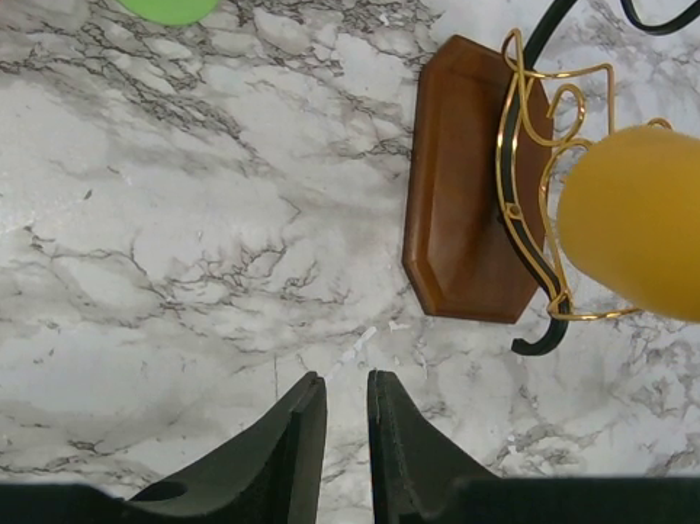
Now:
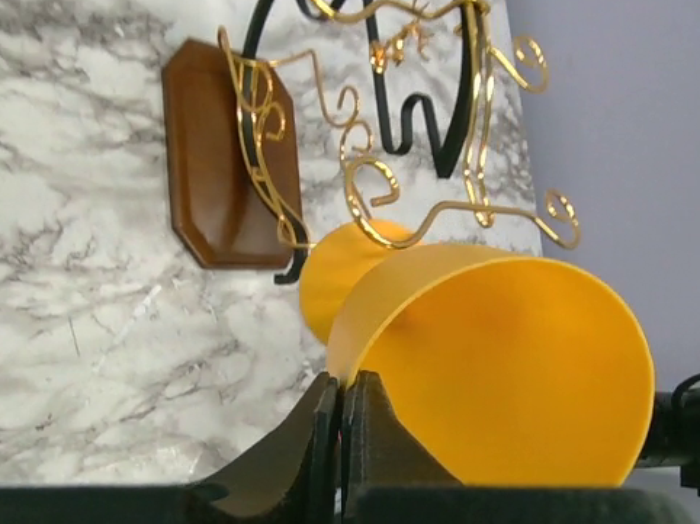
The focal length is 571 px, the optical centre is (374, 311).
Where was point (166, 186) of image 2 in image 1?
[403, 210]
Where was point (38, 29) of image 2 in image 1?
[301, 10]
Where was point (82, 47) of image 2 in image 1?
[342, 34]
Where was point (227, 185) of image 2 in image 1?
[468, 217]
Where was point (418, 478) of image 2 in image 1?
on the gripper
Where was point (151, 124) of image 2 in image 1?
[399, 133]
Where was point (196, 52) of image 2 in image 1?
[462, 52]
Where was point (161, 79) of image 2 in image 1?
[419, 80]
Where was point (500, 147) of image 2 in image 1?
out of view
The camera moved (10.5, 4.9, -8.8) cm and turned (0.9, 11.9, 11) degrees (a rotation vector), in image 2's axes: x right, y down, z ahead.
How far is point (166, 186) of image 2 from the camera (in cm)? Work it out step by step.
Same point in image 1: (403, 210)
Lens distortion: small
With the camera's turn undone = (403, 210) rotated by (-0.9, -11.9, -11) degrees = (265, 226)
Shift in x = 265 - 166 = 99 px
Pixels from centre = 265 - 374 = -109 px
Depth = (focal length · move right - pixels from centre · move ahead) / shift = (571 · 10.5 - (-109) · (-8.8)) / 99 = (5995.5 - 959.2) / 99 = 5036.3 / 99 = 50.9 cm
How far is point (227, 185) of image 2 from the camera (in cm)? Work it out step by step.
Same point in image 1: (468, 217)
Lens distortion: small
With the camera's turn undone = (468, 217) rotated by (-0.9, -11.9, -11) degrees = (331, 222)
Shift in x = 331 - 227 = 104 px
Pixels from centre = 331 - 374 = -43 px
Depth = (focal length · move right - pixels from centre · move ahead) / shift = (571 · 10.5 - (-43) · (-8.8)) / 104 = (5995.5 - 378.4) / 104 = 5617.1 / 104 = 54.0 cm
